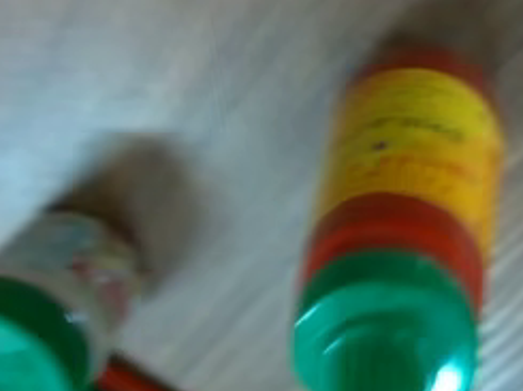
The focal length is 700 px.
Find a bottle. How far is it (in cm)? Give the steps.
Location: (400, 242)
Edge pixels: (307, 262), (482, 287)
Size in the image = √((482 − 307)² + (287 − 262)²) = 177 px
True size ≈ 4.0 cm
Distance from the camera = focal length × true size / size in the image = 700 × 4.0 / 177 = 15.8 cm
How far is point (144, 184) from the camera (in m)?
0.313
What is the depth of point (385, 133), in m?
0.189
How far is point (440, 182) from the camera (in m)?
0.171
